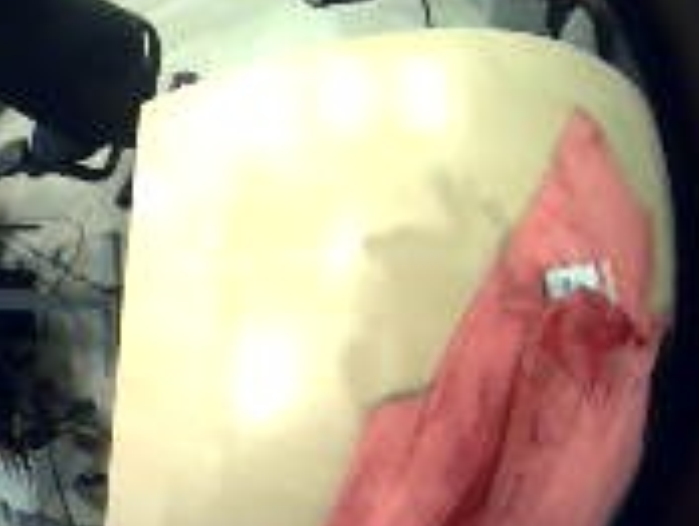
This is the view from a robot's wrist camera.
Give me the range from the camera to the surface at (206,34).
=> 126.8 cm
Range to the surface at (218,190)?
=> 25.9 cm
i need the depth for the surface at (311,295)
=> 24.3 cm
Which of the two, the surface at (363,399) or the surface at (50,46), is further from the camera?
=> The surface at (50,46)
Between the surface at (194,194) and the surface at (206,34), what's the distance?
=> 158.0 cm
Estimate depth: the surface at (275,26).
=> 122.5 cm
